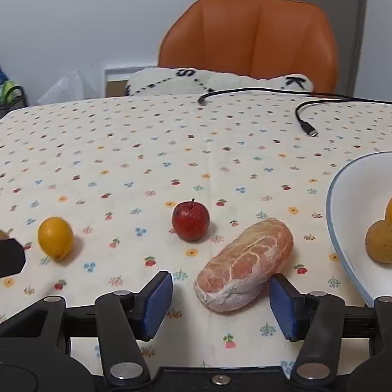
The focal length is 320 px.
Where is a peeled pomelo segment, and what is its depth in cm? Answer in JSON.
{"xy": [246, 264], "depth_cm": 15.5}
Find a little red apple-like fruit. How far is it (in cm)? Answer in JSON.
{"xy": [190, 220], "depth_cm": 19.5}
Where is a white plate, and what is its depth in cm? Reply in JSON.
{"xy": [352, 194], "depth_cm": 19.5}
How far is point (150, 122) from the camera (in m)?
0.361
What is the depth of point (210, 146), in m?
0.310
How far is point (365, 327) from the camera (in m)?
0.086
